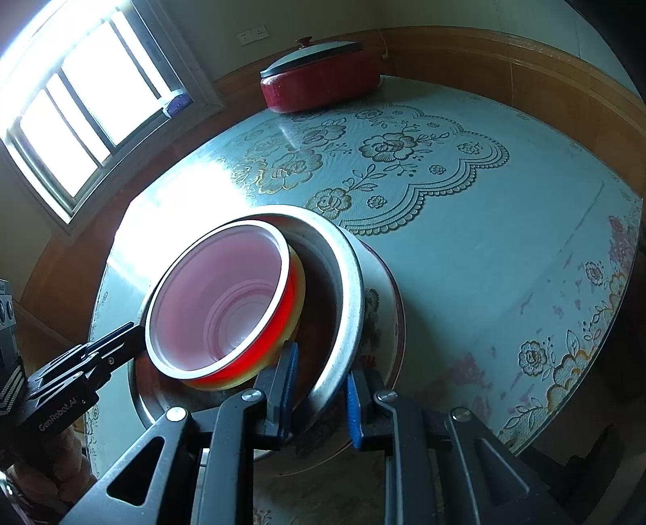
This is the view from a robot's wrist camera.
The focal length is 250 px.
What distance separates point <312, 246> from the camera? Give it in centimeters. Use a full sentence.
The distance from the camera to point <312, 246> is 15.2 cm.

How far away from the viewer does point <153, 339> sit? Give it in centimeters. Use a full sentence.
The z-distance from the camera to point <153, 339> is 13.2 cm.

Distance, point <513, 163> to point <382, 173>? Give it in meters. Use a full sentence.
The distance of point <513, 163> from point <382, 173> is about 0.172 m.

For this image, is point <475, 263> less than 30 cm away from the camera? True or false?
true

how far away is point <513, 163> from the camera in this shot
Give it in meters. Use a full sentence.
Seen from the camera, point <513, 163> lies at a depth of 0.206 m.

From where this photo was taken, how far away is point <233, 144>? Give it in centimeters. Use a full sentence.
The distance from the camera to point <233, 144> is 50.0 cm.

